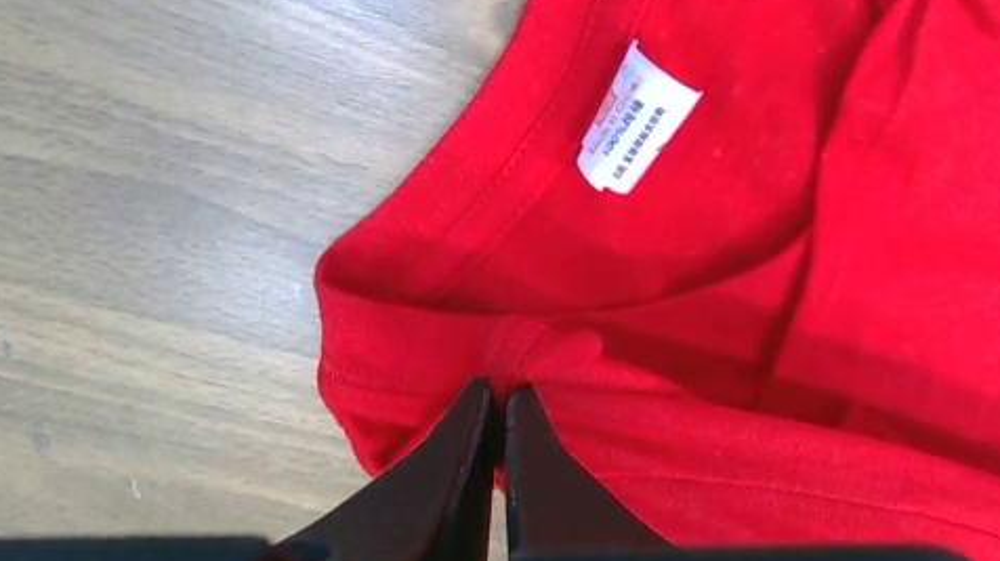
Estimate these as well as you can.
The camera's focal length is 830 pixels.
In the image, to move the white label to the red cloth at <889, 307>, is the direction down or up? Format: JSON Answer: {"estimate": "down"}
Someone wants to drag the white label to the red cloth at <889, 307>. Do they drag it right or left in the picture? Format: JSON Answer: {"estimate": "right"}
